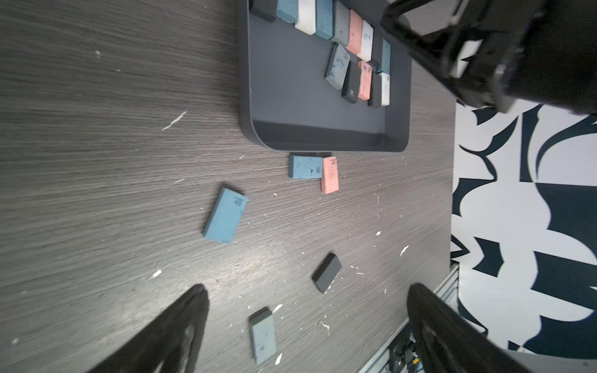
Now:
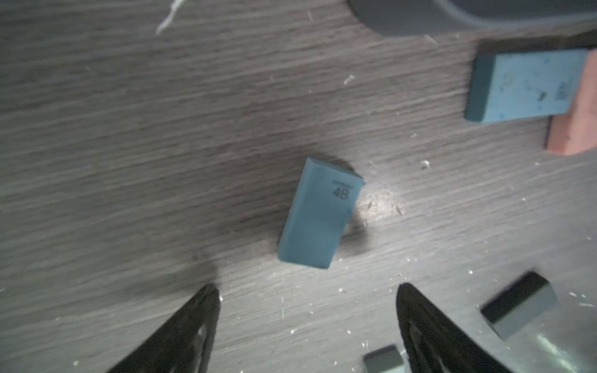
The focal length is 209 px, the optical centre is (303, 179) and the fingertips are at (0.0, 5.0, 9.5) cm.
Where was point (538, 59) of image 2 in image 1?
[307, 158]
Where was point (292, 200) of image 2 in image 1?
[212, 208]
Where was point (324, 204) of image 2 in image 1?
[229, 207]
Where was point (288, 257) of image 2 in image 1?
[209, 237]
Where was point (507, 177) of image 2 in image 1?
[309, 203]
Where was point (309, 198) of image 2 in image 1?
[222, 205]
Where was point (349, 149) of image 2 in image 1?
[241, 185]
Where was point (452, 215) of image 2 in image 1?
[289, 220]
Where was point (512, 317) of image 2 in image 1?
[323, 277]
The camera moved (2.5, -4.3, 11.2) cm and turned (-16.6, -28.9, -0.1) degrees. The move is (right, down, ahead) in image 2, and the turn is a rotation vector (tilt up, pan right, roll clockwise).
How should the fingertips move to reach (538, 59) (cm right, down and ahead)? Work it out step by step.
Match in image 1: (307, 158)
Lens distortion: small
Without the rotation = (307, 158) rotated by (16.6, 28.9, 0.1) degrees = (430, 83)
Parallax in x = 430 - 538 = -108 px
Pixels from centre = 430 - 303 = 127 px
Depth = (focal length · move right - pixels from centre · move ahead) / parallax = (209 · 2.5 - 127 · 11.2) / (-108) = (522.5 - 1422.4) / (-108) = -899.9 / (-108) = 8.3 cm
Right of the camera ≈ 9.4 cm
Down from the camera ≈ -4.5 cm
Offset = (right, down, depth) - fingertips = (9.4, -4.5, 8.3) - (0.0, 5.0, 9.5) = (9.4, -9.5, -1.2) cm
Between the fingers? no
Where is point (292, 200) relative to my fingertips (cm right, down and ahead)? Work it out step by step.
Match in image 1: (212, 208)
Lens distortion: small
Without the rotation = (212, 208) rotated by (16.6, 28.9, 0.1) degrees = (323, 146)
Parallax in y = 146 - 200 = -54 px
Pixels from centre = 146 - 179 = -33 px
Depth = (focal length · move down - pixels from centre · move ahead) / parallax = (209 · (-4.3) - (-33) · 11.2) / (-54) = (-898.7 - (-369.6)) / (-54) = -529.1 / (-54) = 9.8 cm
Right of the camera = (x - centre x) · depth / focal length = (292 - 303) · 9.8 / 209 = -0.5 cm
Down from the camera = (y - centre y) · depth / focal length = (200 - 179) · 9.8 / 209 = 1.0 cm
Offset = (right, down, depth) - fingertips = (-0.5, 1.0, 9.8) - (0.0, 5.0, 9.5) = (-0.5, -4.0, 0.3) cm
Between the fingers? no
